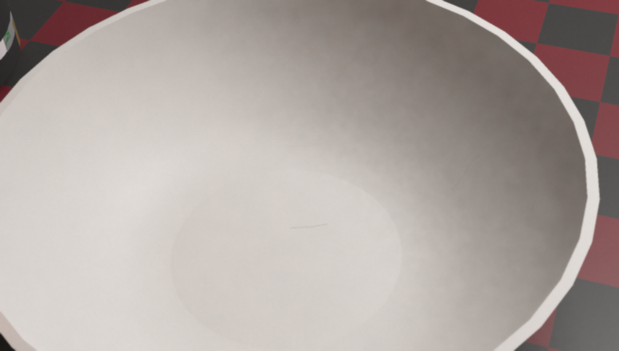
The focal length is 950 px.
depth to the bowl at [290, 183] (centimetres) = 31.3
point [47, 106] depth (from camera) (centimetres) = 29.3
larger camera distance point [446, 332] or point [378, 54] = point [378, 54]
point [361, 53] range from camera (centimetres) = 32.3
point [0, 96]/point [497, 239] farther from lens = point [0, 96]
